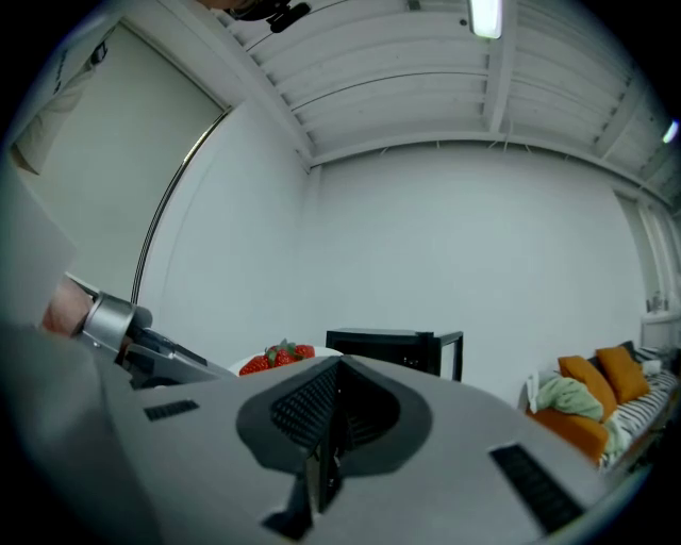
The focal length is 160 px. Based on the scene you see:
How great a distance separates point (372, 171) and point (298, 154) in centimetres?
81.0

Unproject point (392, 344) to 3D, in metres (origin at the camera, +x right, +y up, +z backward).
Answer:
(0.175, -0.250, -0.527)

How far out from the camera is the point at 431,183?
1.206m

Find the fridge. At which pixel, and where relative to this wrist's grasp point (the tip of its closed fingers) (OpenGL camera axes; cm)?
(395, 345), offset (19.6, -20.4, -42.6)

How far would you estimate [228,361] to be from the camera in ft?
2.421

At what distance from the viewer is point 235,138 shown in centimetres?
77.1

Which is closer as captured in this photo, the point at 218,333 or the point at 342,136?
the point at 218,333

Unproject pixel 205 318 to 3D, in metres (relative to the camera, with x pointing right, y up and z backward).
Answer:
(-0.693, -0.231, -0.659)

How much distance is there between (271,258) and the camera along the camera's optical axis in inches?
44.61

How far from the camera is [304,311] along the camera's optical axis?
4.129ft

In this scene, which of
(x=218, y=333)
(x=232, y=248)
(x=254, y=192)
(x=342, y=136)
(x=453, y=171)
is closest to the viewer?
(x=218, y=333)

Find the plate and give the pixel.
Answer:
[327,351]

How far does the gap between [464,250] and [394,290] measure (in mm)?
603

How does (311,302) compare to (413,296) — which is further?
(311,302)

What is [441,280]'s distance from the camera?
102.0cm

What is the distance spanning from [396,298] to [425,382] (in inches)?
42.52

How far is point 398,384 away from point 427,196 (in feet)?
4.915

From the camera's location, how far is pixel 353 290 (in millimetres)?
1196

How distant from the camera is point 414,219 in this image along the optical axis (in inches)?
46.65
